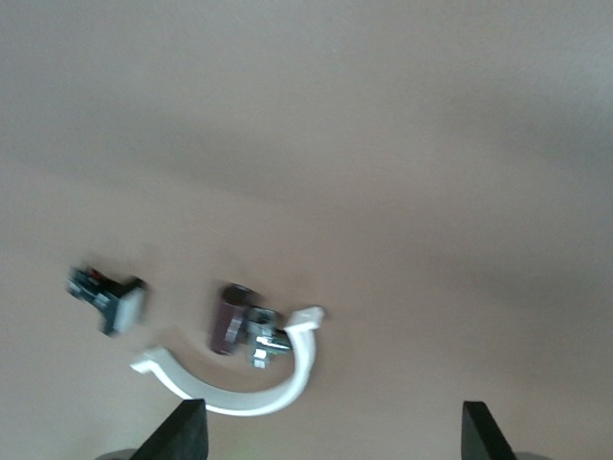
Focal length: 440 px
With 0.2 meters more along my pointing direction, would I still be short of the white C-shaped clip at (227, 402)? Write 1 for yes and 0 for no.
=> 1
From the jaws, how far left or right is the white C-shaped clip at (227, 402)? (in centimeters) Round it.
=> Roughly 13 centimeters to the left.
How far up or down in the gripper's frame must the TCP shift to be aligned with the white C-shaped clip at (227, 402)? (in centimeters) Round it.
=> Go 11 centimeters down.
